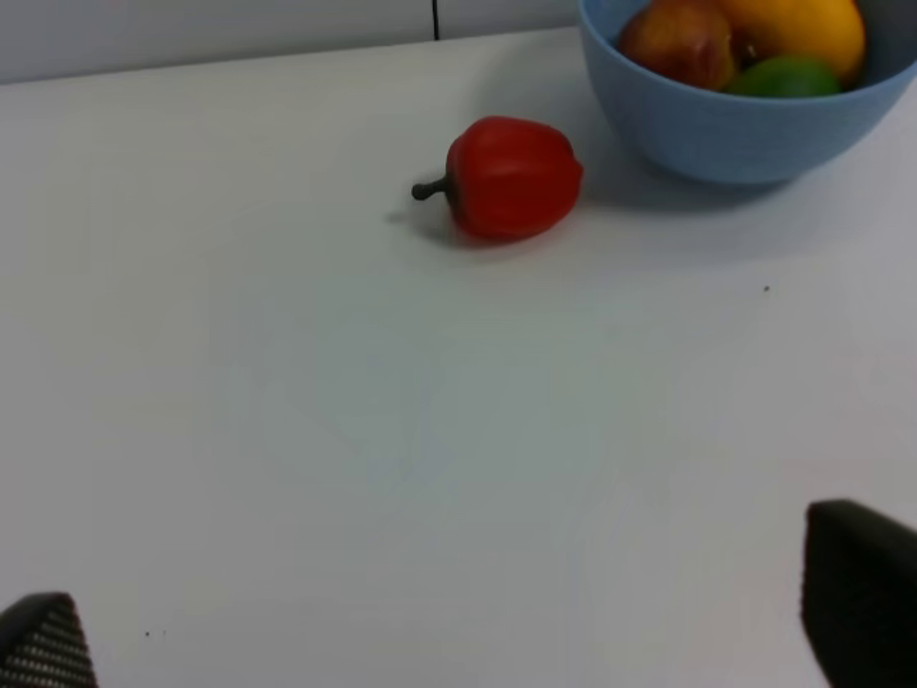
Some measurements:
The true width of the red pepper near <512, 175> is 7.4 cm.
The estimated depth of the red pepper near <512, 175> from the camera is 47.4 cm.
